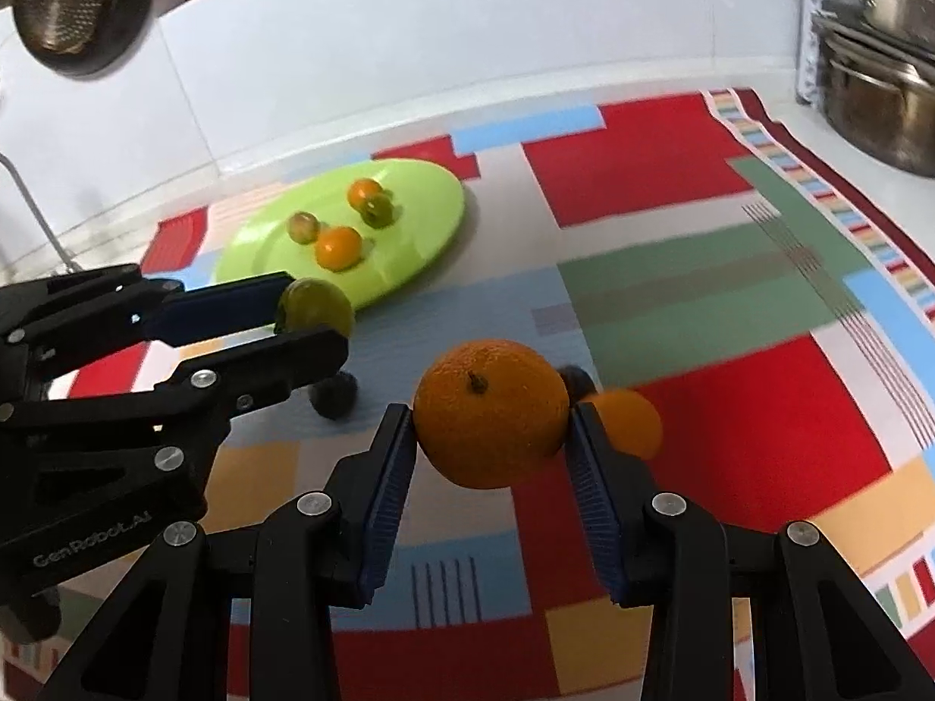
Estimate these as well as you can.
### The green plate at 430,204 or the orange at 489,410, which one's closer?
The closer one is the orange.

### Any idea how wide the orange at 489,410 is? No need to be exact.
The orange at 489,410: about 4 cm.

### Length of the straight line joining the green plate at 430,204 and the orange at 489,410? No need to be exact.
About 29 cm, straight-line.

